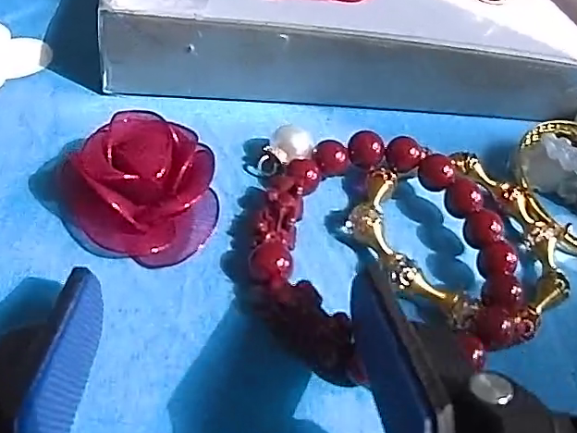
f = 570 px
Operator: Which side of the image, right or left, is nearer to the red rose brooch?
[a] right
[b] left
Robot: [b] left
Operator: With the camera turning rightward, would whatever is at the centre of the current view leave the shot earlier or later than the red rose brooch?
[a] later
[b] earlier
Robot: [a] later
